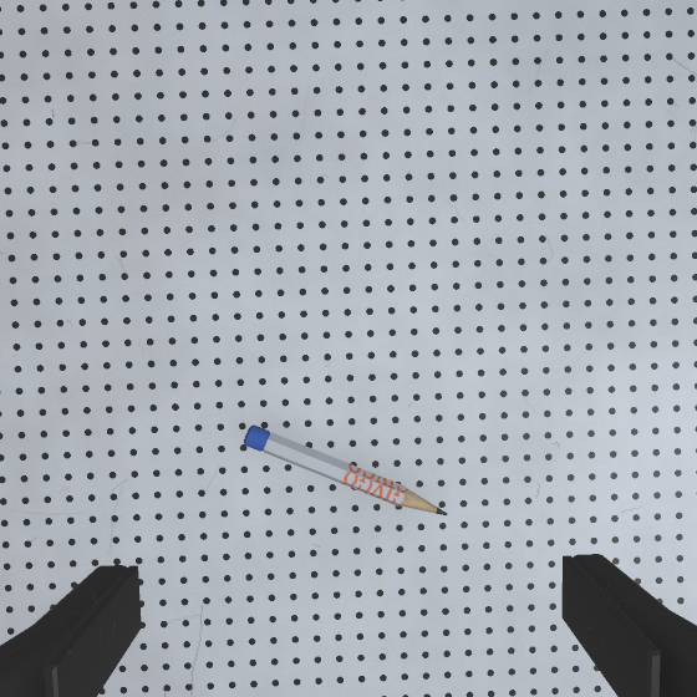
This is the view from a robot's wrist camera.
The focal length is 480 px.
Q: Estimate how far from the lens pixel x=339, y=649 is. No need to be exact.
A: 0.20 meters.
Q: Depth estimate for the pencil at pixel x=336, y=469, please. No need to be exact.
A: 0.19 meters.
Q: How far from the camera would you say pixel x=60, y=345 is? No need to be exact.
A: 0.19 meters.
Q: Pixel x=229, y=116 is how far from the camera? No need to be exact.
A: 0.19 meters.
